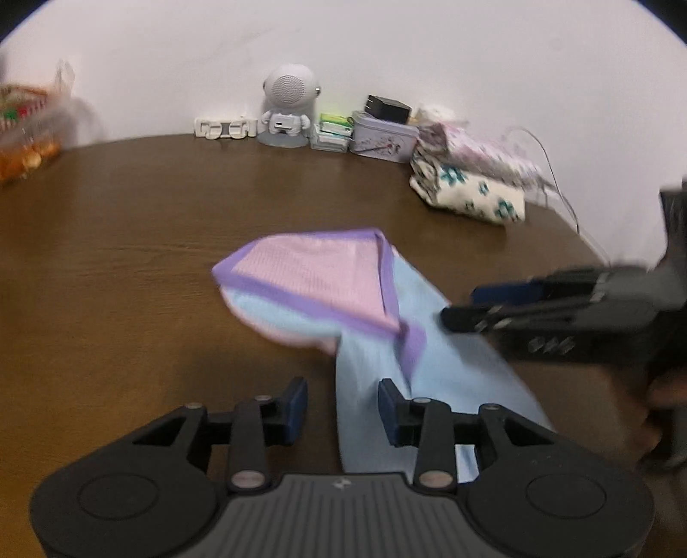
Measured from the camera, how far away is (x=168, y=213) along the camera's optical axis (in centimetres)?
26.7

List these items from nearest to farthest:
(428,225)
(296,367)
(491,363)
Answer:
(296,367), (491,363), (428,225)

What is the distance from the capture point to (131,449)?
61mm

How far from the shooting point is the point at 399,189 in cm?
39.4

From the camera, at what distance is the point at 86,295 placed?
7.19 inches

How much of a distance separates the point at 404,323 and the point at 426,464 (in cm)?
14.9

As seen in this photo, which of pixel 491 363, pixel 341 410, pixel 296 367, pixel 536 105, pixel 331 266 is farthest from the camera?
pixel 536 105

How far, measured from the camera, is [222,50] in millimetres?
351

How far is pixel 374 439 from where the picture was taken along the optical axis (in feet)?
0.508

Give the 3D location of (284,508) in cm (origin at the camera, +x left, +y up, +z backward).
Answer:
(1.1, -3.6, -5.0)

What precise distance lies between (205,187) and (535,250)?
42.0 cm

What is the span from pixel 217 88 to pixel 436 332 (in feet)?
1.635

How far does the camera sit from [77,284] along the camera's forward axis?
186 millimetres

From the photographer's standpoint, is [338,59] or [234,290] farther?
[338,59]

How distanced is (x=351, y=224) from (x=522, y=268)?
20.2cm

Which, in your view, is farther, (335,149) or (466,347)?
(335,149)

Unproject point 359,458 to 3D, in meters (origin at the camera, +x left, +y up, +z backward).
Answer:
(-0.007, -0.072, -0.148)

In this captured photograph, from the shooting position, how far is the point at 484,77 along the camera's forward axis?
423 millimetres

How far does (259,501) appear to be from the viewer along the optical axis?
0.052 meters

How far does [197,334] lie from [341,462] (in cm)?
11.5

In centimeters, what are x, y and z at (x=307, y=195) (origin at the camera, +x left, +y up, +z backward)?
(4.0, 12.8, -33.2)

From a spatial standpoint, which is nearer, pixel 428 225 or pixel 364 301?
pixel 364 301

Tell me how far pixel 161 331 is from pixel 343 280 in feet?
0.436
